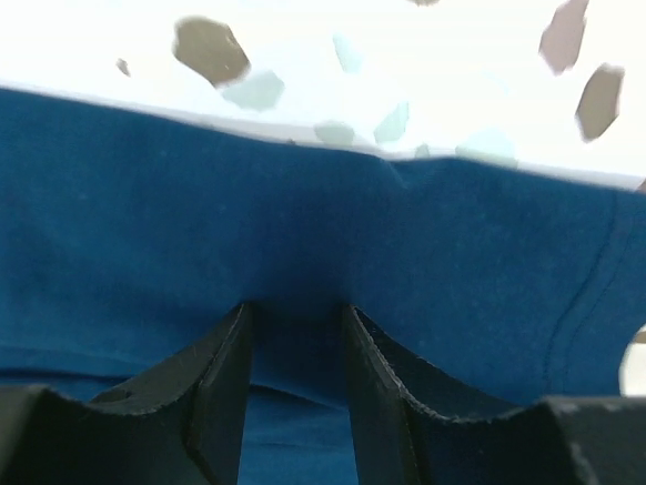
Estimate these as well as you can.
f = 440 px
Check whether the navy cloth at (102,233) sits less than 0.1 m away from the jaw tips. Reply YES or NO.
YES
